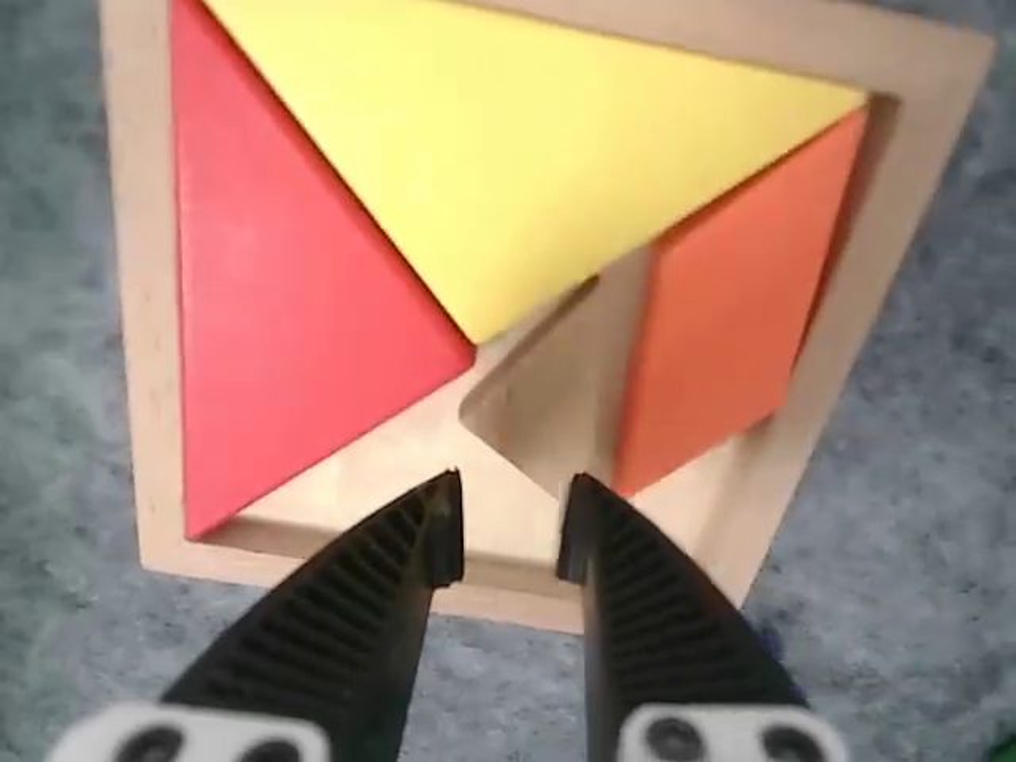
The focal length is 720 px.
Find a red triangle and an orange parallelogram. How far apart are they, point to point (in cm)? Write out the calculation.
Red triangle: pixel (288, 304), depth ≈ 12.1 cm
Orange parallelogram: pixel (723, 318), depth ≈ 11.8 cm
Difference across the image ≈ 7.2 cm
Depth difference = 12.1 − 11.8 = 0.3 cm
Distance = √(difference across the image² + depth difference²) = √(7.2² + 0.3²) = 7.2 cm
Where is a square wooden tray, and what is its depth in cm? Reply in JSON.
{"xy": [135, 399], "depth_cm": 13.2}
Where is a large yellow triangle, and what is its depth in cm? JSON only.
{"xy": [508, 143], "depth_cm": 10.8}
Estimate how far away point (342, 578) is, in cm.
9.6
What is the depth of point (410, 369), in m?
0.125
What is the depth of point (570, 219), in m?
0.112
